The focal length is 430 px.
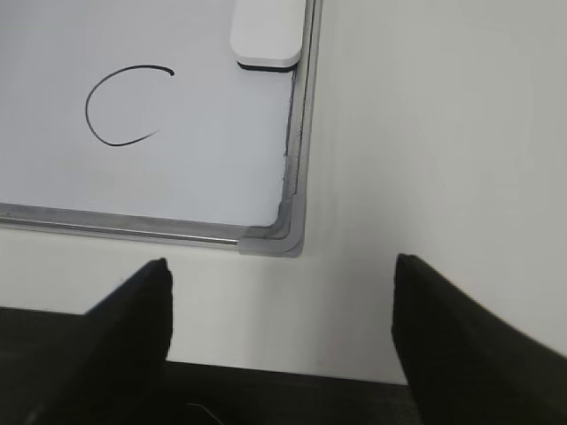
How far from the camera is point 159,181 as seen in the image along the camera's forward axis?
35.0cm

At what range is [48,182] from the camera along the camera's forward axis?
1.153 ft

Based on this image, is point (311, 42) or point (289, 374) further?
point (311, 42)

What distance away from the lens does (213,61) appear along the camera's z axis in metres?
0.391

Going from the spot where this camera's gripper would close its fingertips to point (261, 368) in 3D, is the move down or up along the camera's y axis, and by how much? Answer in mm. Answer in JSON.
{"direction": "down", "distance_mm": 96}

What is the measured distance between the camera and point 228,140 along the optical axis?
362mm

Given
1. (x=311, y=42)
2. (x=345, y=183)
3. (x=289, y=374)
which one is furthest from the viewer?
(x=311, y=42)

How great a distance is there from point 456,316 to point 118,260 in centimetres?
30.0

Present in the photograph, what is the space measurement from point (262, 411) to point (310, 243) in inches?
4.84

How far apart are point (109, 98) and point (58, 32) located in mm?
94

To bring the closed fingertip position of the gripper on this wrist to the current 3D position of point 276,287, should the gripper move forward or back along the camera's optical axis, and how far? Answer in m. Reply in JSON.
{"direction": "forward", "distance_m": 0.206}

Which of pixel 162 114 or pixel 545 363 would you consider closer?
pixel 545 363

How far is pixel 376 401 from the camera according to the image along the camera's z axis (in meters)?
0.299

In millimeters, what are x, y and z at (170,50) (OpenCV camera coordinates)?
(-105, -133, 397)

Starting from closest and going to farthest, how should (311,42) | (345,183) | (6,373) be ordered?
(6,373) → (345,183) → (311,42)

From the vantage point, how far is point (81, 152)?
0.360 meters

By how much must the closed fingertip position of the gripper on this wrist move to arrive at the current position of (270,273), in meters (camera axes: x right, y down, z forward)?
(-0.010, 0.033, 0.210)

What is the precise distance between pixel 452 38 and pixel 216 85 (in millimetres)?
225

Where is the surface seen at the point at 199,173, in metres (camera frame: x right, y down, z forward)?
(-0.069, -0.019, 0.352)

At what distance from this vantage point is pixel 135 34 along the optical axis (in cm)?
40.5

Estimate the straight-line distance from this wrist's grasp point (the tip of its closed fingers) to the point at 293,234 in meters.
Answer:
0.204

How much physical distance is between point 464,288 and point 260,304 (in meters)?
0.152

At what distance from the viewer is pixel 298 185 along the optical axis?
0.345 metres

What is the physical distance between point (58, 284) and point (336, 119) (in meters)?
0.259

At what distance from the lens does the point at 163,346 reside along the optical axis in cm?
11.1

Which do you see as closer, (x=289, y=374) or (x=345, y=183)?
(x=289, y=374)

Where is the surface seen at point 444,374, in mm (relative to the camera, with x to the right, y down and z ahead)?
(33, 37, 91)
